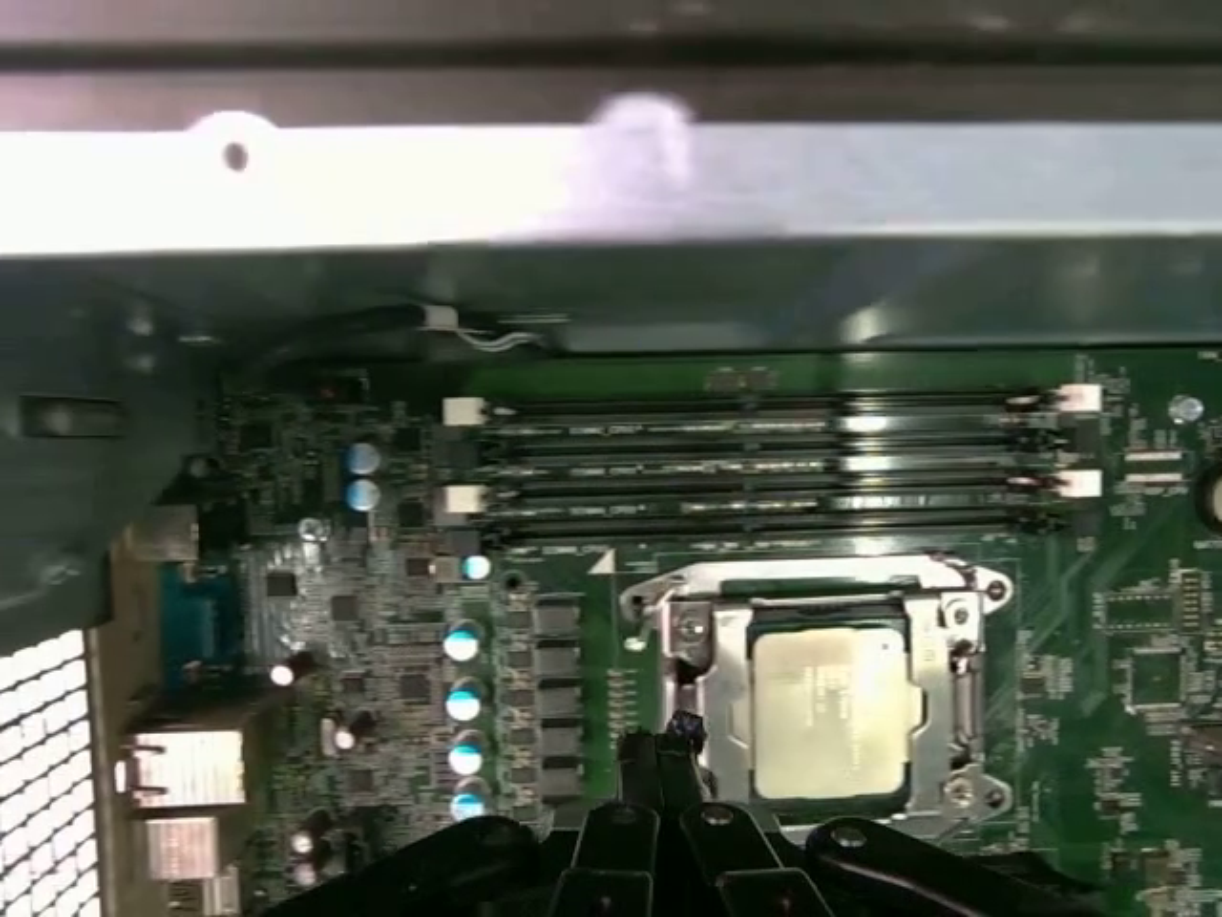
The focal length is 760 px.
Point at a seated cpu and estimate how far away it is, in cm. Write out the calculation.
Position in the image: (825, 713)
Endpoints: (831, 627), (831, 797)
Span in the image = 797 - 627 = 170 px
True span ≈ 4.4 cm
Depth = focal length · true span / span in the image = 760 · 4.4 / 170 = 19.7 cm
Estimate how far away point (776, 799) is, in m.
0.192
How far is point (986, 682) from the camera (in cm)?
20.2
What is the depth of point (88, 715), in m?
0.156
